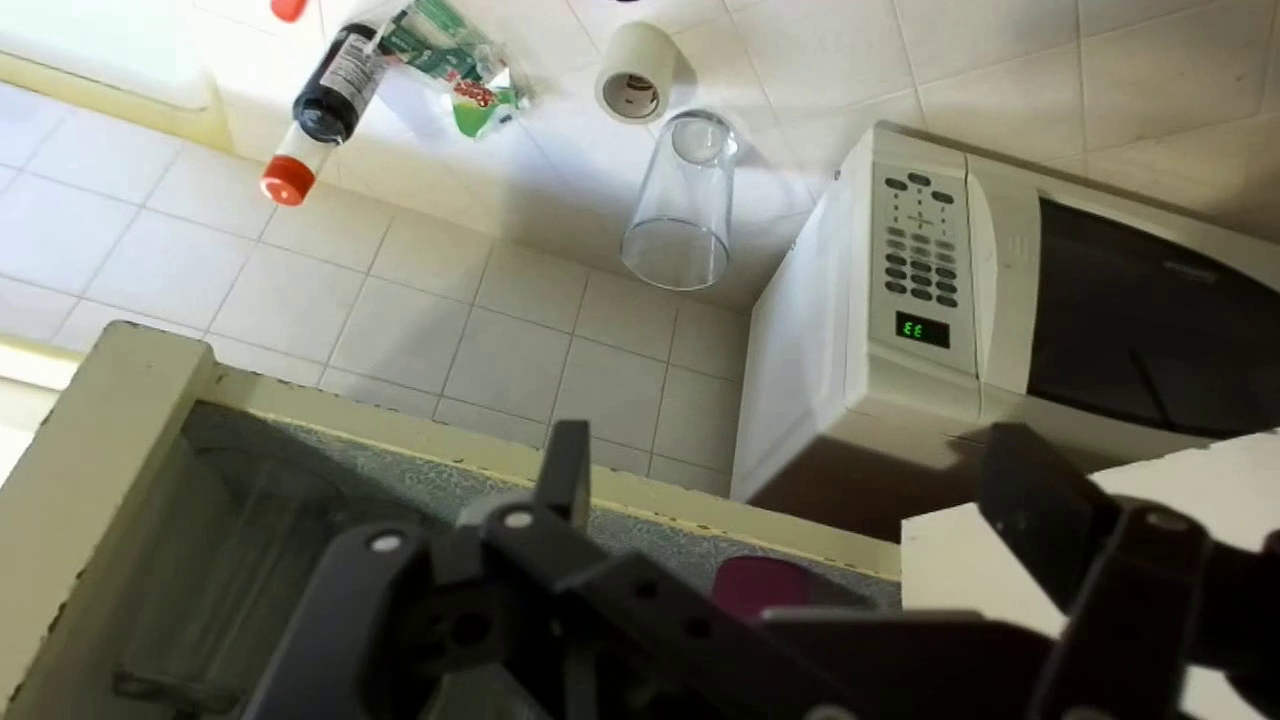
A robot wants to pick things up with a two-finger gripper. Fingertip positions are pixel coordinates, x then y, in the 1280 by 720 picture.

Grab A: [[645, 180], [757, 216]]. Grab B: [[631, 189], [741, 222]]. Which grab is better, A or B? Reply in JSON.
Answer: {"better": "B", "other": "slips"}

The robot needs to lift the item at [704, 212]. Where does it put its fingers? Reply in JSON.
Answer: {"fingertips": [[625, 206], [734, 241]]}

